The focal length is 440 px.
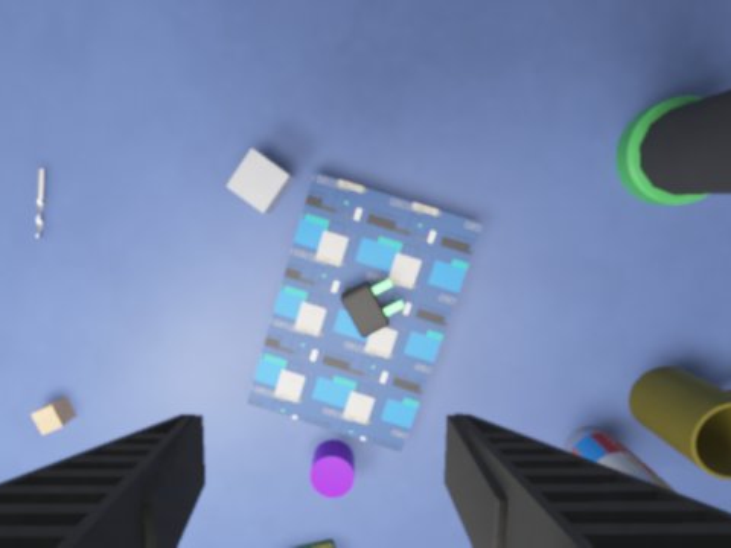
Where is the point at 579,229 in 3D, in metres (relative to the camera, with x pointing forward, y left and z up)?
(0.423, -0.195, 0.041)

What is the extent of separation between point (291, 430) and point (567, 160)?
14.50 inches

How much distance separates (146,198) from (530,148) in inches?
14.24

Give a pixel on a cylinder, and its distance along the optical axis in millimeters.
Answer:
(332,469), 417 millimeters

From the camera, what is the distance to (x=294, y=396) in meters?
0.42

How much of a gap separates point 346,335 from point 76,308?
0.900ft

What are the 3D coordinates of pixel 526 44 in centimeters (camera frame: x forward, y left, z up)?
(39.9, -13.9, 20.1)

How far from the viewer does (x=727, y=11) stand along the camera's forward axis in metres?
0.40

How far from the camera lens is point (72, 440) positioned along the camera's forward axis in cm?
44.0

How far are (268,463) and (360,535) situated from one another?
0.12 m

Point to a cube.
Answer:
[261, 181]

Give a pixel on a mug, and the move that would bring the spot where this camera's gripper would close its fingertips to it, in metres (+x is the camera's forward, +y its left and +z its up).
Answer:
(722, 434), offset (0.308, -0.320, -0.099)

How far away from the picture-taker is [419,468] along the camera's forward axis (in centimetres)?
45.3

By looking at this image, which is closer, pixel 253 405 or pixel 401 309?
pixel 401 309

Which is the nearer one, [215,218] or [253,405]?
[215,218]

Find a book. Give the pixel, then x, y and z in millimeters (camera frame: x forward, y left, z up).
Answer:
(319, 331), at (413, 45, -54)

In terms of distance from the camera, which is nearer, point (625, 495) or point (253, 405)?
point (625, 495)

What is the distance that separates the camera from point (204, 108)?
0.40m

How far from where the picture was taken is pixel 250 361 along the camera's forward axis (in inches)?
17.05

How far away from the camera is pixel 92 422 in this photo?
0.44 metres

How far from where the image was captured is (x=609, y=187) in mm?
419

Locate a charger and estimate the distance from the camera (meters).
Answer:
[369,308], 0.387 meters
